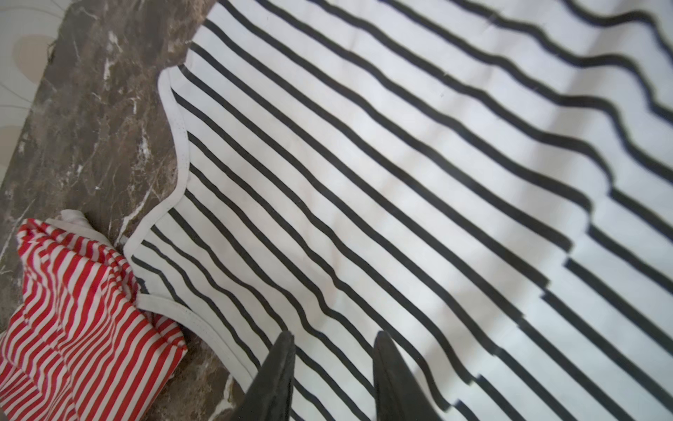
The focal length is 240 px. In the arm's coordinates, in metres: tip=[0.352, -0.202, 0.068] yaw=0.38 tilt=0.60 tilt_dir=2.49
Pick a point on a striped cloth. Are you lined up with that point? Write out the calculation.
Striped cloth: at (426, 154)
Where the gripper would land if lowered straight down: (362, 299)
Error right in the picture ≈ 0.040 m
Error up in the picture ≈ 0.084 m
Picture right, in the arm's axes = (cos(yaw), sin(yaw)) = (cos(0.38), sin(0.38)) = (0.929, 0.371)
Picture up, in the arm's axes = (-sin(yaw), cos(yaw)) = (-0.371, 0.929)
Move = error right · picture right + error up · picture up = 0.040 · (0.929, 0.371) + 0.084 · (-0.371, 0.929) = (0.006, 0.093) m
Target = tip + move = (0.352, -0.202) + (0.006, 0.093) = (0.358, -0.109) m
Distance to move = √(0.006² + 0.093²) = 0.093 m
Lined up (within 0.02 m)? 0.093 ≥ 0.02, so no
